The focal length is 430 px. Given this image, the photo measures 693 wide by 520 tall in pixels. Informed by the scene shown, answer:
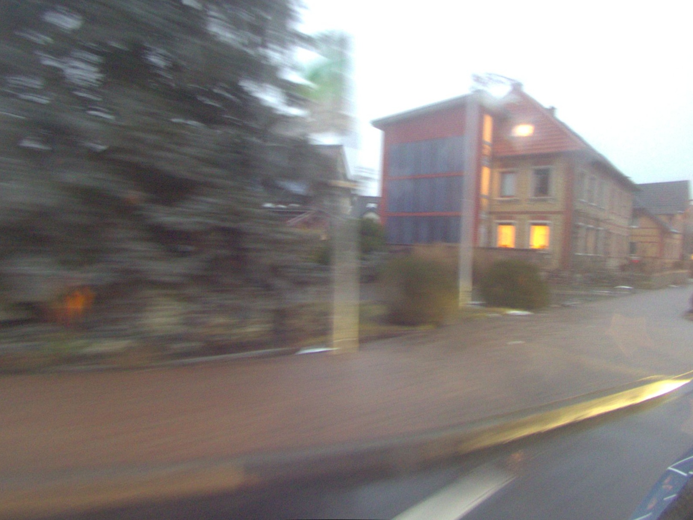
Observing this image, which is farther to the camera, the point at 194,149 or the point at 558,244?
the point at 558,244

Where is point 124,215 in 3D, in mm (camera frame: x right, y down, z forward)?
(-3375, -651, 6461)

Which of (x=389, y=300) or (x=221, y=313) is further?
(x=389, y=300)

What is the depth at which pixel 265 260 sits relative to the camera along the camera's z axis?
316 inches

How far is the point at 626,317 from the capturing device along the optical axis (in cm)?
1005

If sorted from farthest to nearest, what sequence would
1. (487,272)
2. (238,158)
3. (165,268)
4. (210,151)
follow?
1. (487,272)
2. (238,158)
3. (210,151)
4. (165,268)

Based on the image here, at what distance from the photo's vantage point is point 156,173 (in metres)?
6.62

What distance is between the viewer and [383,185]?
27729 millimetres

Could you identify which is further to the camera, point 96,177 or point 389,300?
point 389,300

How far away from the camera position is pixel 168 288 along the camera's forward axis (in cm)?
694

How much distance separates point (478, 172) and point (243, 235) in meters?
20.3

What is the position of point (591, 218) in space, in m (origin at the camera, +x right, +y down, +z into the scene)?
(14.44, -2.33, 25.62)

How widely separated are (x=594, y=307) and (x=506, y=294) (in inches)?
125

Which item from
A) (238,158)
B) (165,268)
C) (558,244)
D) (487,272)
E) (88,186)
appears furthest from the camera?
(558,244)

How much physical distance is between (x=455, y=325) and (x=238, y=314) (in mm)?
3876

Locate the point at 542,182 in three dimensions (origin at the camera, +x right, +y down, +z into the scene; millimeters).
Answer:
(12873, -4896, 28575)

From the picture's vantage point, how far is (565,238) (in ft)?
78.1

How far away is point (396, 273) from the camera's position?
8438 mm

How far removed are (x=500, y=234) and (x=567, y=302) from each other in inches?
542

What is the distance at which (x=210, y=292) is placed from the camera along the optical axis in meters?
7.32

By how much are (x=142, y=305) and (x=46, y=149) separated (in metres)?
2.54

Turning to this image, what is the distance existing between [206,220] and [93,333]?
86.7 inches

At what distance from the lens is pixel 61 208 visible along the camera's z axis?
562 centimetres
